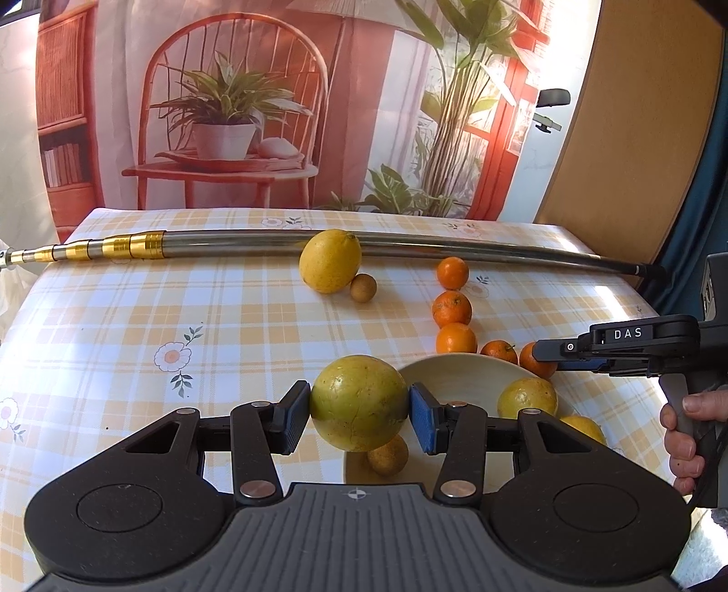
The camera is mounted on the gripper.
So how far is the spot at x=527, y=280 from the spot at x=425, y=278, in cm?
15.9

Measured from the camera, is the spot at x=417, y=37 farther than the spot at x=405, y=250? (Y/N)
Y.

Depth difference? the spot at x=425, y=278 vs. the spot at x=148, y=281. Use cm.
8.2

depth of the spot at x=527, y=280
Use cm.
42.0

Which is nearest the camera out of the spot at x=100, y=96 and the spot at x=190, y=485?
spot at x=190, y=485

